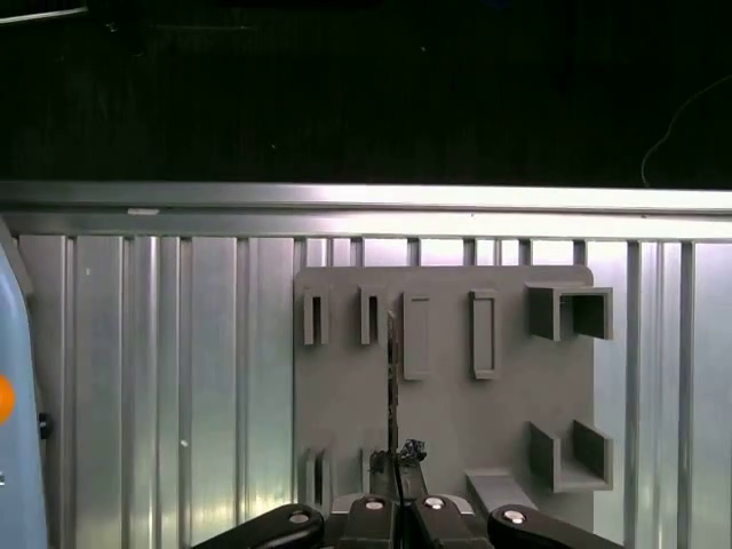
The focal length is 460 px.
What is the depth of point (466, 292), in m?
0.312
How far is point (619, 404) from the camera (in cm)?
32.3
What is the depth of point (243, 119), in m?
1.095
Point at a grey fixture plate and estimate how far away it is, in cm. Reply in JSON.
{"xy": [482, 378], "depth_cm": 30.0}
